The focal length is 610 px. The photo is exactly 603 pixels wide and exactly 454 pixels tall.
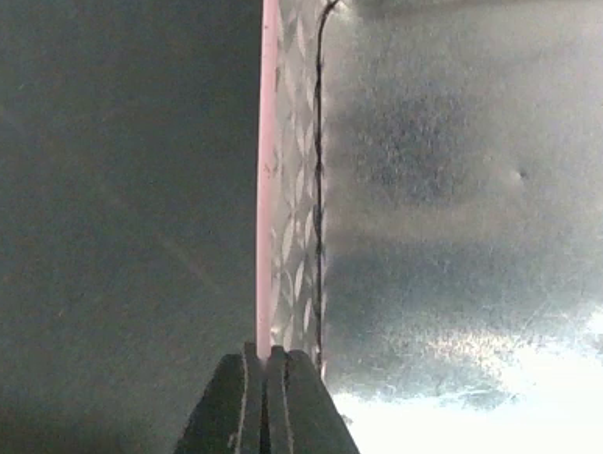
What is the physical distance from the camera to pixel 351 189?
0.132 meters

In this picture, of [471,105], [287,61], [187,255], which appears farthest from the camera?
[187,255]

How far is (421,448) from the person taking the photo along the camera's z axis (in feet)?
0.447

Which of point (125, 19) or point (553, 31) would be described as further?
point (125, 19)

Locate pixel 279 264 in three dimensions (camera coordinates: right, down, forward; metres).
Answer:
(-0.004, 0.006, 0.107)

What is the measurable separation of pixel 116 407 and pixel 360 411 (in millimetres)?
62

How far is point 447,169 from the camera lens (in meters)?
0.128

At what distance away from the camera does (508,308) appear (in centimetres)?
12.9

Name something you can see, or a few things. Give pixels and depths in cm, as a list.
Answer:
- pink tray (293,111): 11.0 cm

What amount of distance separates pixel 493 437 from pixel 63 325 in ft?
0.344

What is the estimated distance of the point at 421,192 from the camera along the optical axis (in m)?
0.129

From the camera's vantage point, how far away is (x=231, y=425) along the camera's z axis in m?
0.072

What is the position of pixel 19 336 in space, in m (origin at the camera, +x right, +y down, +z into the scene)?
(-0.075, 0.029, 0.159)

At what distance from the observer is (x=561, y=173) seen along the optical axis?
12.3cm

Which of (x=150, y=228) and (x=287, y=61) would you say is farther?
(x=150, y=228)

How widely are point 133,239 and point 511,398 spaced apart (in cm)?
9.2

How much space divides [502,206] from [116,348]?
0.097 meters

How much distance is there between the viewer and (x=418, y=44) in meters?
0.125
